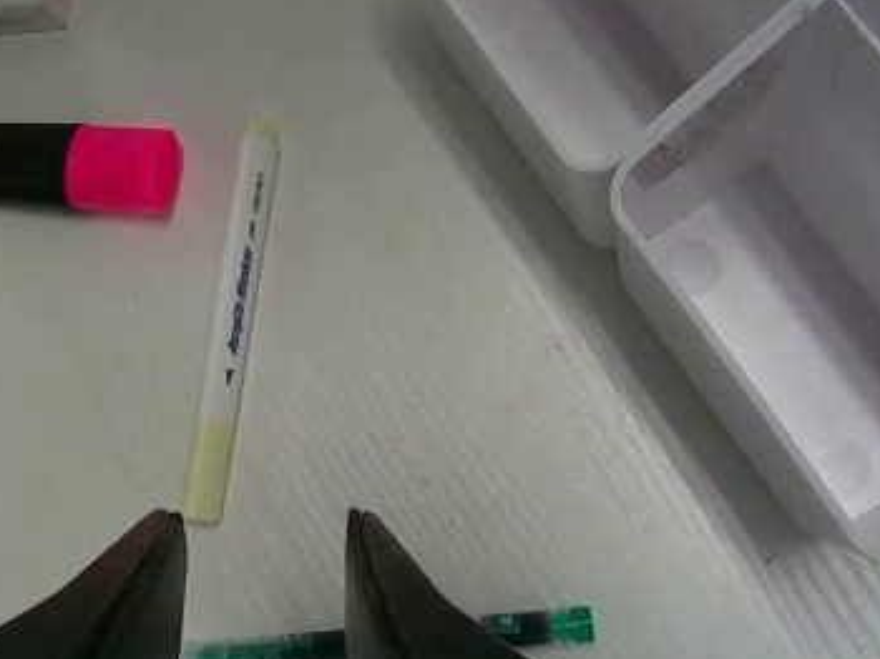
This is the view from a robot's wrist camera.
### What about the pink-and-black highlighter, within 0.3 m of the jaw tips? Reply YES or NO.
YES

### Determine whether the gripper is lined up with the slim white pen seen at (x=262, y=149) to a tolerance of 0.037 m. Reply YES or NO.
NO

### How far away does the slim white pen sit from the point where this was shot in m?
I'd estimate 0.305 m.

